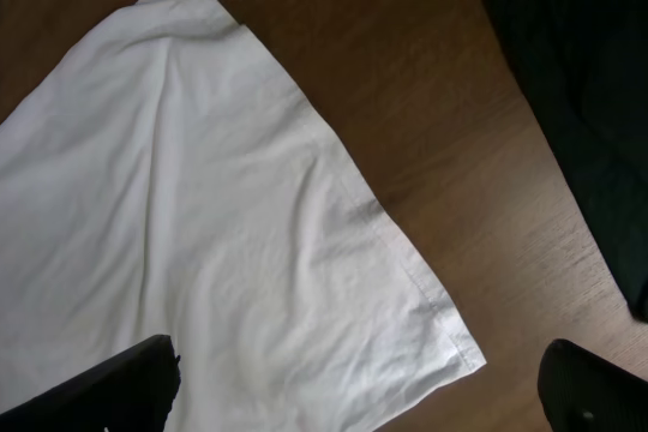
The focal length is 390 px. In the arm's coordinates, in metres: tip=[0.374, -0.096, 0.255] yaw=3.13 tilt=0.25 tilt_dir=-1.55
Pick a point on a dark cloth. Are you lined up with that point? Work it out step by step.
Dark cloth: pixel (629, 65)
Spot straight below the gripper: (362, 201)
Error right in the picture ~ 0.223 m
Error up in the picture ~ 0.117 m
Picture right, in the arm's axes = (cos(yaw), sin(yaw)) = (cos(3.13), sin(3.13)) = (-1.000, 0.012)
Picture up, in the arm's axes = (-sin(yaw), cos(yaw)) = (-0.012, -1.000)
Move = error right * picture right + error up * picture up = 0.223 * (-1.000, 0.012) + 0.117 * (-0.012, -1.000) = (-0.224, -0.114) m
Target = tip + move = (0.374, -0.096) + (-0.224, -0.114) = (0.150, -0.210) m
Distance to move = sqrt((-0.224)**2 + (-0.114)**2) = 0.251 m
Lined up (within 0.02 m)? 0.251 >= 0.02, so no
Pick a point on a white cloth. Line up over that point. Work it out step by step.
White cloth: pixel (184, 221)
Spot straight below the gripper: (362, 201)
Error right in the picture ~ -0.164 m
Error up in the picture ~ -0.019 m
Picture right, in the arm's axes = (cos(yaw), sin(yaw)) = (cos(3.13), sin(3.13)) = (-1.000, 0.012)
Picture up, in the arm's axes = (-sin(yaw), cos(yaw)) = (-0.012, -1.000)
Move = error right * picture right + error up * picture up = -0.164 * (-1.000, 0.012) + (-0.019) * (-0.012, -1.000) = (0.164, 0.017) m
Target = tip + move = (0.374, -0.096) + (0.164, 0.017) = (0.538, -0.079) m
Distance to move = sqrt(0.164**2 + 0.017**2) = 0.165 m
Lined up before the move (within 0.02 m)? 0.165 >= 0.02, so no
